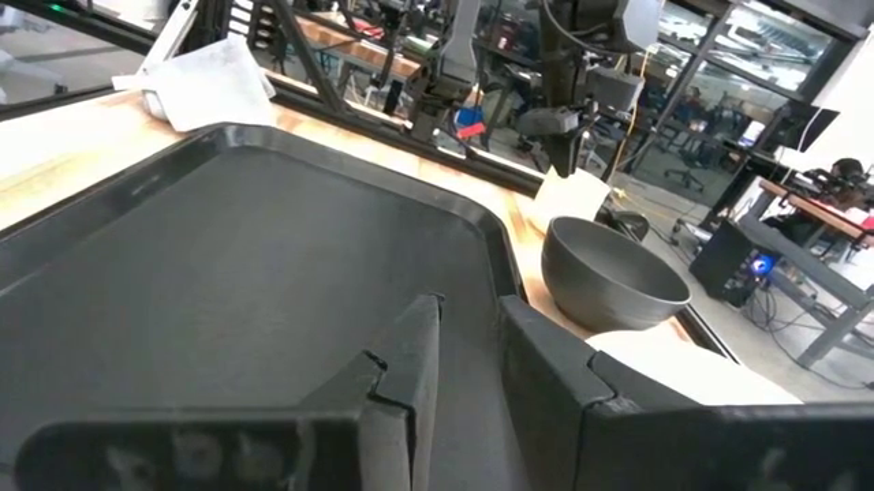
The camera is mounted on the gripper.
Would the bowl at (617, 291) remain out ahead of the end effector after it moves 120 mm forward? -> Yes
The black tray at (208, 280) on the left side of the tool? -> Yes
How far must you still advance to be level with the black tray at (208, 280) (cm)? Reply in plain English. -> The gripper's remaining advance to be level with the black tray at (208, 280) is 18.6 cm.
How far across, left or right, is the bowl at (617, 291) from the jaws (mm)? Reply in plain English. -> Laterally, the bowl at (617, 291) lies away from the gripper tips by 152 mm to the right.
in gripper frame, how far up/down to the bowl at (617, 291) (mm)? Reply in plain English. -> The TCP, moving up or down in the gripper's frame to center on the bowl at (617, 291), needs to go 119 mm down.
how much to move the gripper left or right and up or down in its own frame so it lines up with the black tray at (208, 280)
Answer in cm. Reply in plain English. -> The sideways and vertical offset from the gripper's axis to the black tray at (208, 280) is 16.7 cm to the left and 7.7 cm down.
